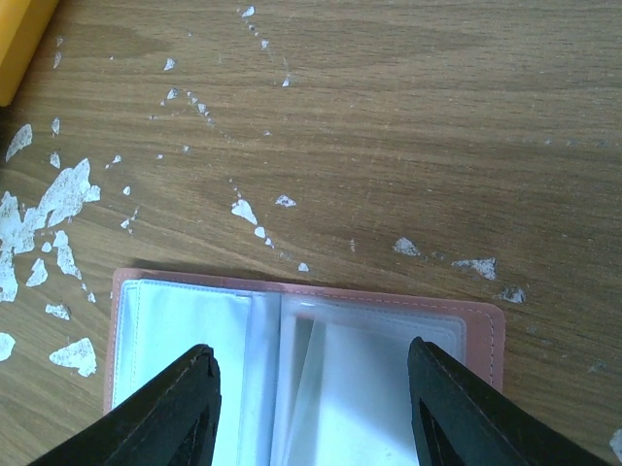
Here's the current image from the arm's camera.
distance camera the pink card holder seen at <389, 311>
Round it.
12 centimetres

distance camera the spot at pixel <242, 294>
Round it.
14 centimetres

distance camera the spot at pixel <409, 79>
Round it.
13 centimetres

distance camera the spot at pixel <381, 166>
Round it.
13 centimetres

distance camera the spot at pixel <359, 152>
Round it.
14 centimetres

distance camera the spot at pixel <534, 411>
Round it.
11 centimetres

